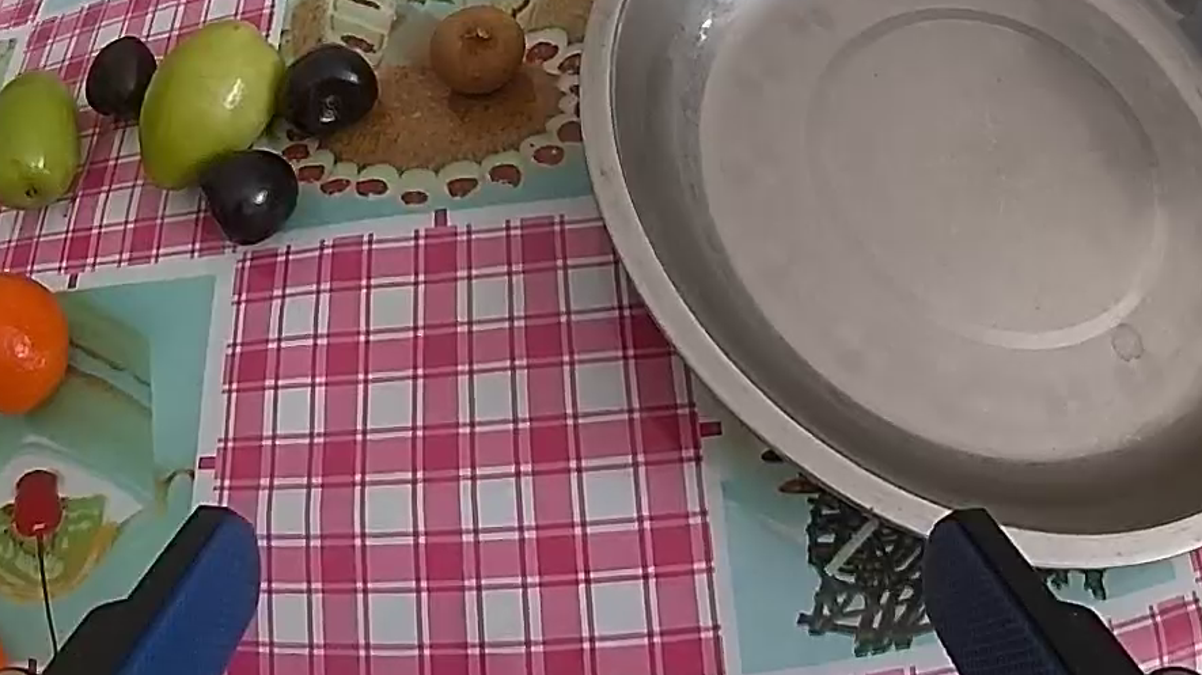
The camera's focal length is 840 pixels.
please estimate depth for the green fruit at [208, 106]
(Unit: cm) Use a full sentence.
The z-distance from the camera to the green fruit at [208, 106] is 20.8 cm.

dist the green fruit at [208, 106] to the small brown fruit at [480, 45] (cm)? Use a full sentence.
The actual distance between the green fruit at [208, 106] and the small brown fruit at [480, 45] is close to 7.7 cm.

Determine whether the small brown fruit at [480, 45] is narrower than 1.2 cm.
No

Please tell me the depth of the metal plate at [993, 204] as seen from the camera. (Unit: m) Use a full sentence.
The estimated depth of the metal plate at [993, 204] from the camera is 0.207 m.

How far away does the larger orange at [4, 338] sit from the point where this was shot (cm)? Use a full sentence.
The larger orange at [4, 338] sits 18.2 cm from the camera.

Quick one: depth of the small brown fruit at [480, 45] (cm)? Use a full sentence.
The small brown fruit at [480, 45] lies at roughly 21.7 cm from the camera.

